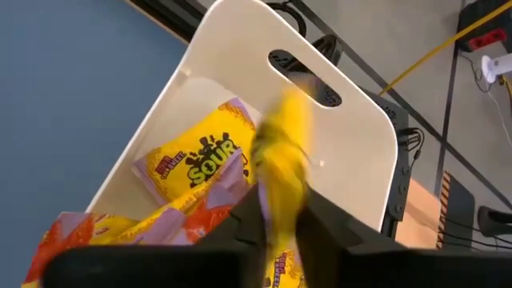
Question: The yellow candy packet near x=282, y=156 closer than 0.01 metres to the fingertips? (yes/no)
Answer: No.

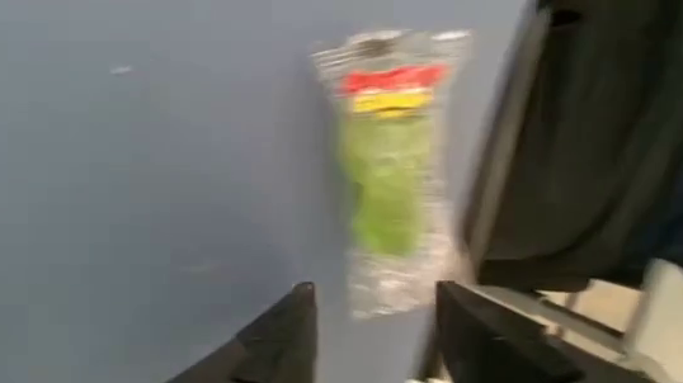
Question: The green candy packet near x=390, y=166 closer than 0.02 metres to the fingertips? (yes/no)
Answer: No.

